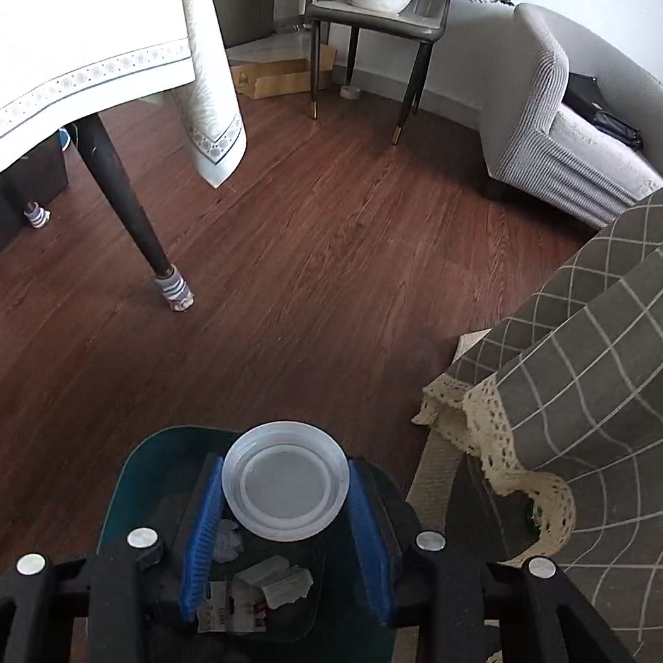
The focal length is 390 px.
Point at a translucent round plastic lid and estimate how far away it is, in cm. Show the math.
Position in the image: (285, 484)
Edges: (285, 421), (285, 542)
Span in the image = 542 - 421 = 121 px
Actual span ≈ 4.0 cm
Distance from the camera = focal length × actual span / span in the image = 390 × 4.0 / 121 = 12.9 cm
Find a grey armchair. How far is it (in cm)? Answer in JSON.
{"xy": [527, 107], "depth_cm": 63.9}
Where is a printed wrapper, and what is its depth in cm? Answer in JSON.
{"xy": [233, 612], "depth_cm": 43.9}
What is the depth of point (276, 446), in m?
0.125
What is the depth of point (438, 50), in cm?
102.2
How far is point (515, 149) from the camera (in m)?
0.748
